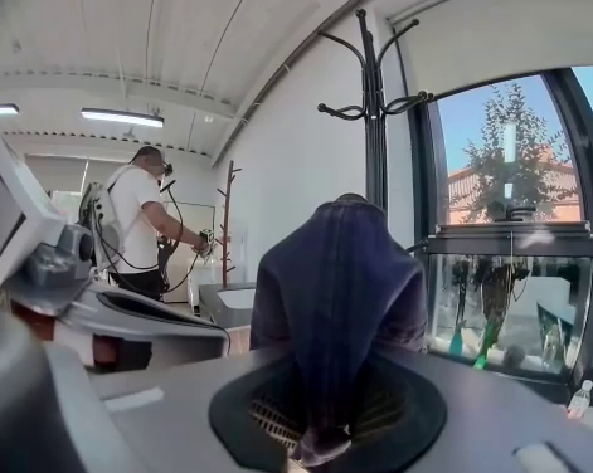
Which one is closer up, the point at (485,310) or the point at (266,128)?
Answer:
the point at (485,310)
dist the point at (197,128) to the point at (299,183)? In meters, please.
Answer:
2.94 metres
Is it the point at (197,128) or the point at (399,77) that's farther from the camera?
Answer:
the point at (197,128)
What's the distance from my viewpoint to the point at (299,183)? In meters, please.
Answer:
1.13 metres
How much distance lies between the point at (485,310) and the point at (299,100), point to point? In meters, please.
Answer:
1.81 metres
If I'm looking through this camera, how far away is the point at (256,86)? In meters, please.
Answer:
1.89 metres
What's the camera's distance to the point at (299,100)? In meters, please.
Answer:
1.30 metres
